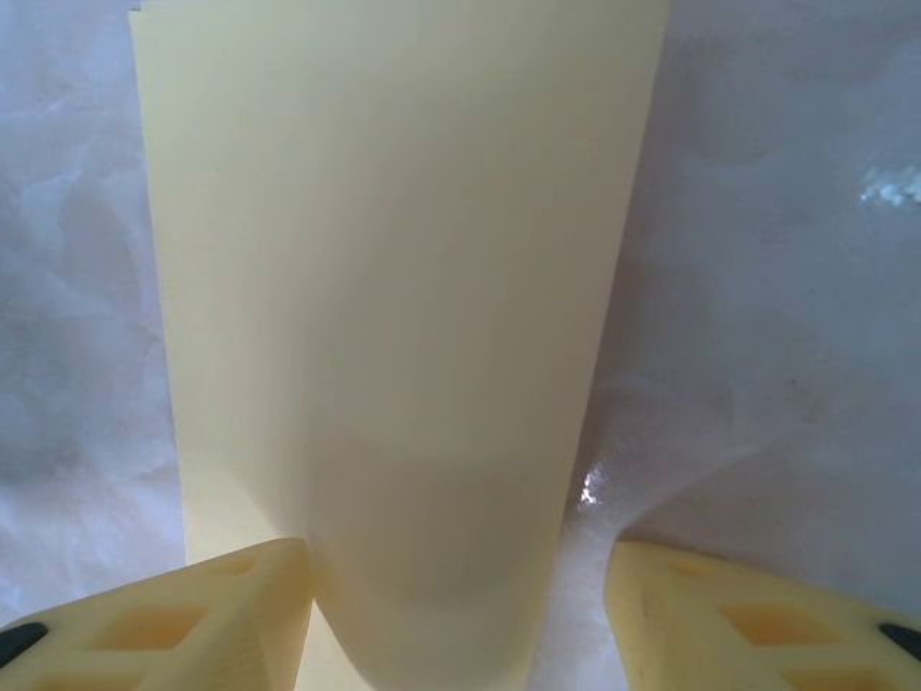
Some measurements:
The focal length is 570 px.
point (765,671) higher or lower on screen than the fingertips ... lower
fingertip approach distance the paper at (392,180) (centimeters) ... 1.5
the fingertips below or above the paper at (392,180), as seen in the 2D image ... below
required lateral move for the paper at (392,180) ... left
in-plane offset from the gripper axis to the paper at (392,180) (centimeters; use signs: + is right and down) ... [-1.0, -5.9]
